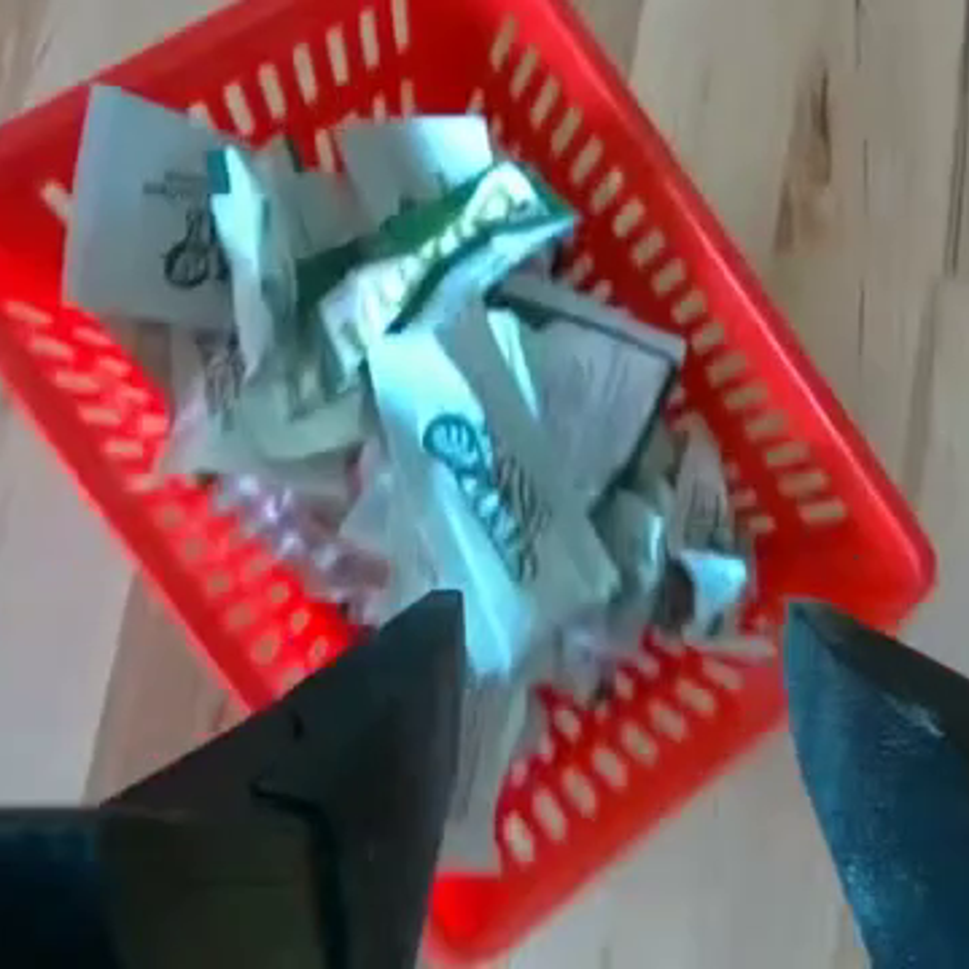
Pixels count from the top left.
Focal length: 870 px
(1) how much to move the arm left or right and up or down so it lines up with the packet @ [141, 267]
Solution: Translate 84 millimetres left and 40 millimetres up.
(2) how much to move the arm left or right and up or down so it lines up with the red basket @ [286, 65]
Solution: Translate 60 millimetres left and 75 millimetres up.
(3) How much does the wrist need to advance for the fingertips to be even with the red basket @ [286, 65]?
Solution: Roughly 77 millimetres ahead of the tips.
